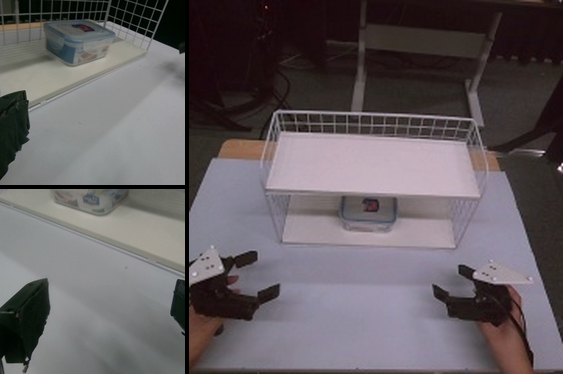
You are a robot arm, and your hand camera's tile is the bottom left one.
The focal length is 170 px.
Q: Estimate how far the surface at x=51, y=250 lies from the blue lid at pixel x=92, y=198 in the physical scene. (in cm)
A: 8.8 centimetres
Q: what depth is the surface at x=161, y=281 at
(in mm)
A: 175 millimetres
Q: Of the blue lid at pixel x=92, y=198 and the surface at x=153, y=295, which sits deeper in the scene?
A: the blue lid at pixel x=92, y=198
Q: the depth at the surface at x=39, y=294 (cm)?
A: 8.2 centimetres
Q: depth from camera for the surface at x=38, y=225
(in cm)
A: 27.2 centimetres
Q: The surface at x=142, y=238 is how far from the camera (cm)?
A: 20.1 centimetres
